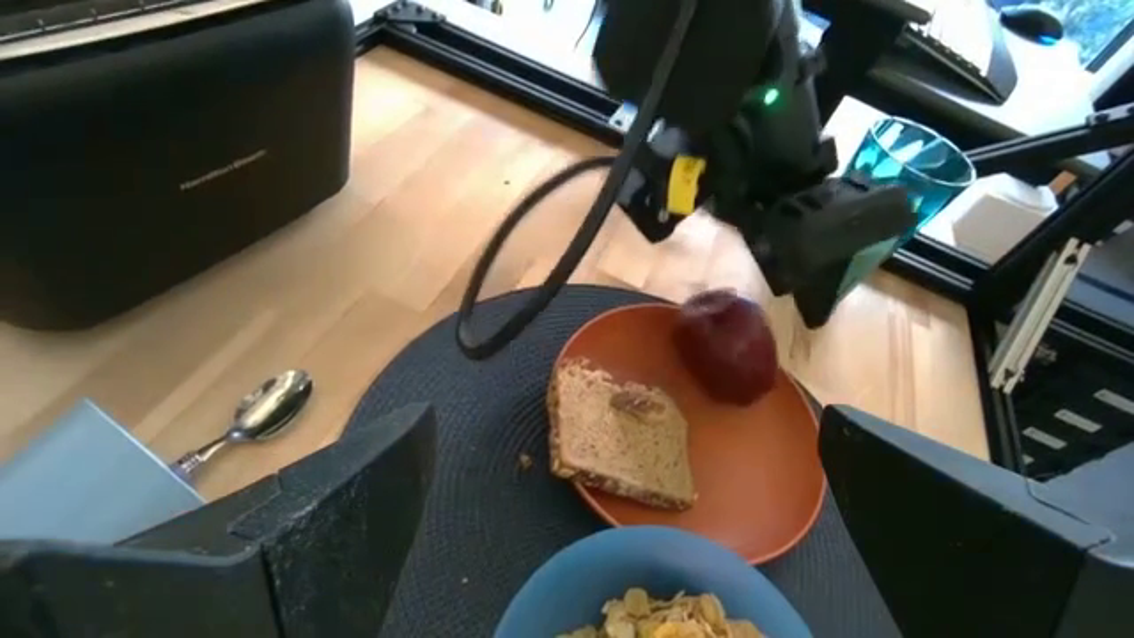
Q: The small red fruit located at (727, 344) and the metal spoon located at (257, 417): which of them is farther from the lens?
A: small red fruit
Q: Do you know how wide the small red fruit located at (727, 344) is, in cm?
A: 6.5
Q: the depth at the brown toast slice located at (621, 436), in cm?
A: 36.7
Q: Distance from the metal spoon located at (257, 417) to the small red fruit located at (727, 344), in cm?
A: 29.6
